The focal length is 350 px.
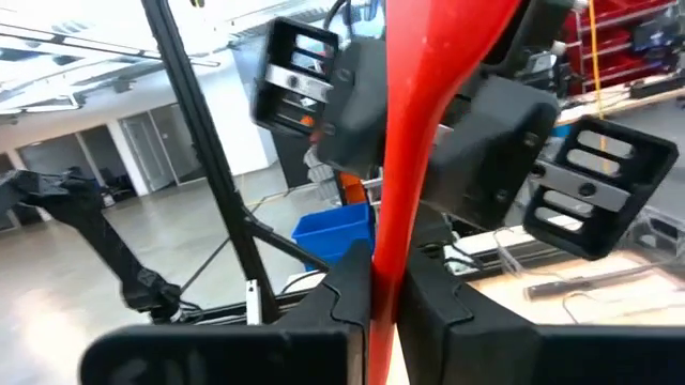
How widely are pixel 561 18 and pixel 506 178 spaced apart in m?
0.079

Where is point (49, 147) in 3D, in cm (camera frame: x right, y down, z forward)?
(-421.8, -68.2, 489.6)

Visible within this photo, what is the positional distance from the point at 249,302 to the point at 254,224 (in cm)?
16.0

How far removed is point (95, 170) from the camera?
5.115 meters

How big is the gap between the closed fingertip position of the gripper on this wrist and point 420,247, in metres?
0.610

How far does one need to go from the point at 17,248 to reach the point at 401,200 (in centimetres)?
707.2

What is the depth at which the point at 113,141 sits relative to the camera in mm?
5094

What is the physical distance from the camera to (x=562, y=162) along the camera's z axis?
0.508ft

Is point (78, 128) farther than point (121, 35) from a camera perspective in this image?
Yes

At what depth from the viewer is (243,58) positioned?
5.220 metres

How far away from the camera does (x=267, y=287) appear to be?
0.724 meters

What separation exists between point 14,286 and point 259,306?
17.230ft

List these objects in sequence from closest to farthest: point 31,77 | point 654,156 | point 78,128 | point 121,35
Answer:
point 654,156, point 121,35, point 31,77, point 78,128

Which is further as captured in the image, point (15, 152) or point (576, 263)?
point (15, 152)

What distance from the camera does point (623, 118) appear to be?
4139 millimetres

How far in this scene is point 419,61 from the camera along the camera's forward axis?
6.3 cm

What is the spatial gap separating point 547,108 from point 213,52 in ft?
18.817

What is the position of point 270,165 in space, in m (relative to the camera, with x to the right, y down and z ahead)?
(-1.186, -0.473, 5.574)

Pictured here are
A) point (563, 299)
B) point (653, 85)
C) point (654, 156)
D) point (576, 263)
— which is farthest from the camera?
point (653, 85)

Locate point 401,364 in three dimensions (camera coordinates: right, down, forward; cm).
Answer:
(9.1, 26.6, 53.9)

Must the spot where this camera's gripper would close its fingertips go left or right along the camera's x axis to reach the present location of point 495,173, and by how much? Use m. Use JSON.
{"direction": "right", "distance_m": 0.053}

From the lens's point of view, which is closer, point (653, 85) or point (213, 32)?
point (653, 85)

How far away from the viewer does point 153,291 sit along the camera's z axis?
0.720 metres

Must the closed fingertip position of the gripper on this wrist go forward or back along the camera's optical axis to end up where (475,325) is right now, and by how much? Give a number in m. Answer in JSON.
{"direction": "back", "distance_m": 0.052}

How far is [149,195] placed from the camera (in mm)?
5560

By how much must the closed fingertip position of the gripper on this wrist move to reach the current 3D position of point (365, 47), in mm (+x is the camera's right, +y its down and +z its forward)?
(-1, -83, 43)

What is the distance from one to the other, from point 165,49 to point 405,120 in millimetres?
644
